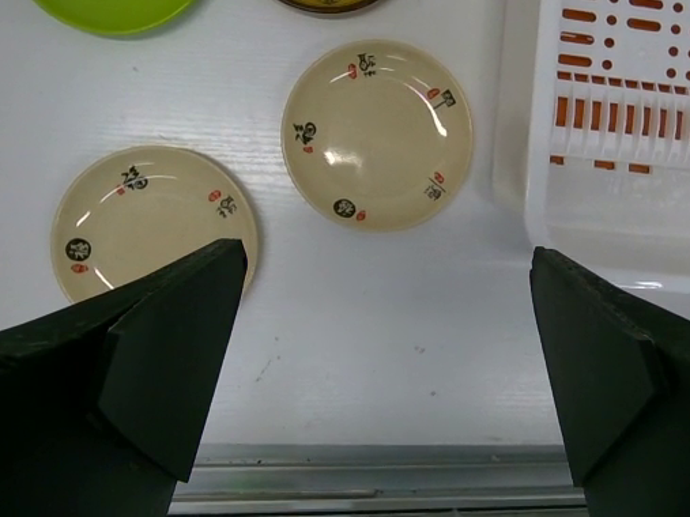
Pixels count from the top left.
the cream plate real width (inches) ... 6.0
